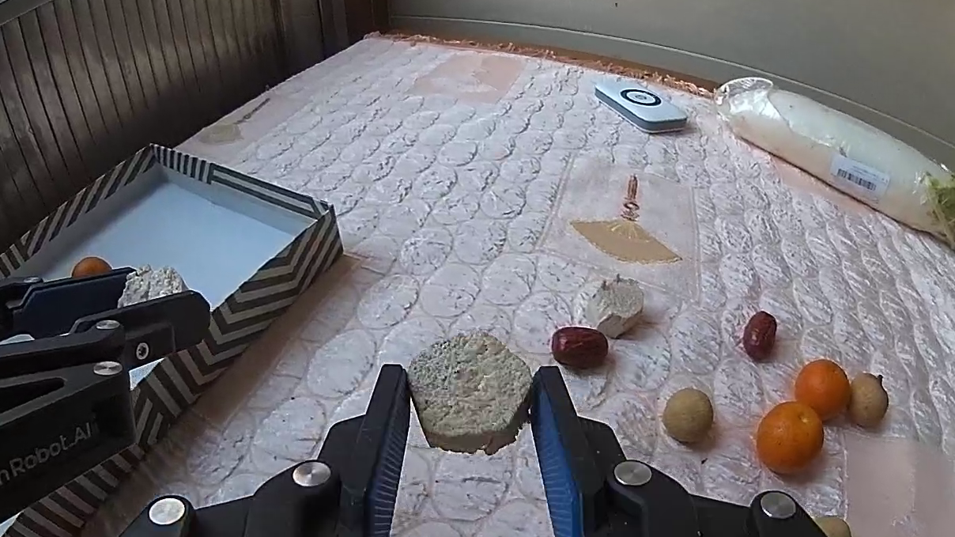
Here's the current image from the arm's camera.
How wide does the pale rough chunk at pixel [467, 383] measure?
2.8 centimetres.
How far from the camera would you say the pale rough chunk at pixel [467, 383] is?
11.5 centimetres.
